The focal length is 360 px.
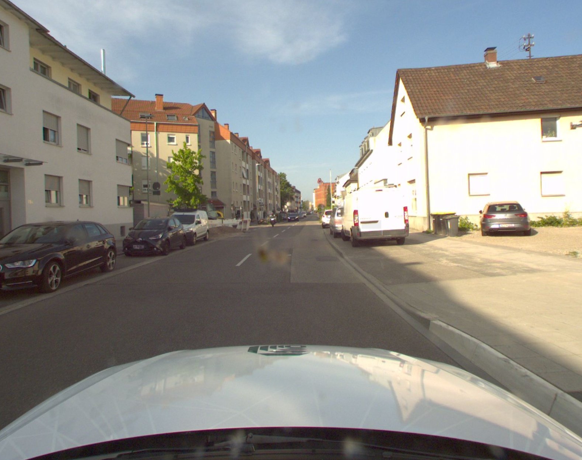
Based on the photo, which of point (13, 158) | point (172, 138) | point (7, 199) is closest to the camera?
point (13, 158)

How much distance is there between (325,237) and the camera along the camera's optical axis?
21407 millimetres

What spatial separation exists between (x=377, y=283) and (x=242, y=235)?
57.1 feet

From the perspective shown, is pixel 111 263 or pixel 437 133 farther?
pixel 437 133

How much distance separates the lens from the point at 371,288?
7228 mm

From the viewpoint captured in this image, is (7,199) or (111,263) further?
(7,199)

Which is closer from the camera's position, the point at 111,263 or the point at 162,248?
the point at 111,263

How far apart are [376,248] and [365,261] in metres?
2.63

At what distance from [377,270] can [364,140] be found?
37293 millimetres

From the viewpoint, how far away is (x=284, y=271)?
9322 millimetres

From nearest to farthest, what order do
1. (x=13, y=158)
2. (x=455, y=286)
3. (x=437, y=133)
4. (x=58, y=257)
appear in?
(x=455, y=286) → (x=58, y=257) → (x=13, y=158) → (x=437, y=133)

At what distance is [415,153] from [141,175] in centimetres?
3298

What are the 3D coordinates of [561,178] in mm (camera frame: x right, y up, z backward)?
(13762, 2661, -18951)

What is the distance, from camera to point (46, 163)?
14.8 meters

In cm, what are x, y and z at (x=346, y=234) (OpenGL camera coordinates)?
(249, -17, -1643)

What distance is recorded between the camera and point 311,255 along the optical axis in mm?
12631

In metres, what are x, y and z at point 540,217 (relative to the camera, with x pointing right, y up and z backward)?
(12.68, 0.66, -18.94)

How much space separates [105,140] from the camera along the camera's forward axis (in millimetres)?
19599

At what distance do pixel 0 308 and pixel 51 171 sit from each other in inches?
454

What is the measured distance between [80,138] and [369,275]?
16371 mm

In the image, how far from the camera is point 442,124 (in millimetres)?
19152

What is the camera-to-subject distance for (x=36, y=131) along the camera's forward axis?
14.2 m

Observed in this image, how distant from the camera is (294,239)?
1980cm
